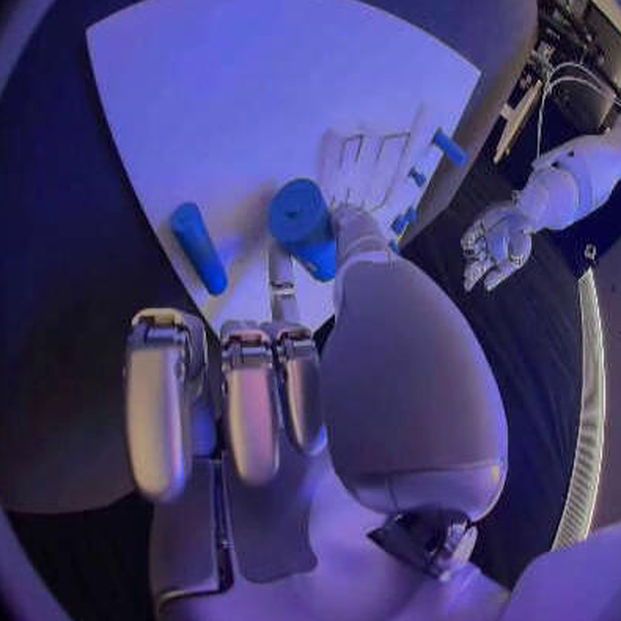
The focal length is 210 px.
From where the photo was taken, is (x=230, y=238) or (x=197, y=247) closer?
(x=197, y=247)

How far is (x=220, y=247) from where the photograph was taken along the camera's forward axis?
0.124 metres

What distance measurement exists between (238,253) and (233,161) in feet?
0.178

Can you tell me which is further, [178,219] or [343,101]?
[343,101]

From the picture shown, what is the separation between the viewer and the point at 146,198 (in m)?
0.074

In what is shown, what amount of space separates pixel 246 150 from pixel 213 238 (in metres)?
0.045

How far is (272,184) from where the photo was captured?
120 millimetres

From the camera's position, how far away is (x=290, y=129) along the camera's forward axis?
101 millimetres

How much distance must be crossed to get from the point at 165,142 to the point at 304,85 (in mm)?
71

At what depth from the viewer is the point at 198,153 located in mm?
79

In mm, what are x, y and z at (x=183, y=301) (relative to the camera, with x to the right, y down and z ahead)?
(-84, -4, 127)

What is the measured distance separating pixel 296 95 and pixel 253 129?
0.027 meters

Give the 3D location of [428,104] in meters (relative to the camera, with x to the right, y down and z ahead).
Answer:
(0.115, -0.166, 0.151)

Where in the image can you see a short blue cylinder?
[304, 224]

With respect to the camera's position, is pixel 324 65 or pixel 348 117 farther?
pixel 348 117

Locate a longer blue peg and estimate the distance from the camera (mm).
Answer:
(195, 246), 89 mm

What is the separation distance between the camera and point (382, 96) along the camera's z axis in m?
0.118

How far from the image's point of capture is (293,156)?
0.115 m

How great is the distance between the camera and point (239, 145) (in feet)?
0.295
